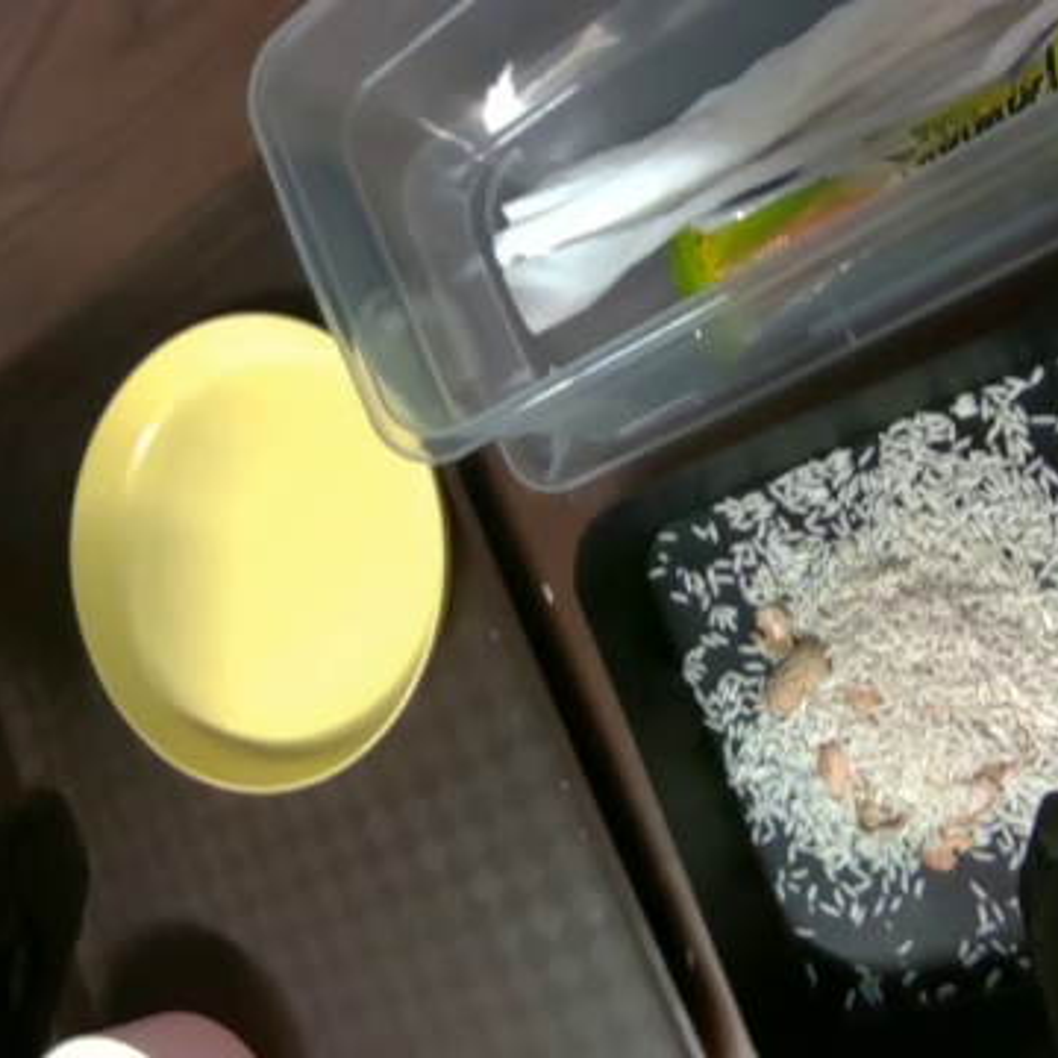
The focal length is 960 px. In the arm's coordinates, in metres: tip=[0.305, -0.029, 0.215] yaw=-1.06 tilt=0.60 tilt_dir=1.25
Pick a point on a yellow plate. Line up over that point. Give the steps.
Yellow plate: at (260, 524)
Going straight down, the gripper lands at: (839, 642)
Offset right in the picture ≈ -0.226 m
Offset up in the picture ≈ 0.035 m
Picture right, in the arm's axes = (cos(yaw), sin(yaw)) = (cos(-1.06), sin(-1.06)) = (0.489, -0.872)
Picture up, in the arm's axes = (-sin(yaw), cos(yaw)) = (0.872, 0.489)
Move = offset right · picture right + offset up · picture up = -0.226 · (0.489, -0.872) + 0.035 · (0.872, 0.489) = (-0.080, 0.214) m
Goal = tip + move = (0.305, -0.029) + (-0.080, 0.214) = (0.225, 0.185) m
Length of the move = √((-0.080)² + 0.214²) = 0.228 m
Already lined up (within 0.02 m)? 0.228 ≥ 0.02, so no
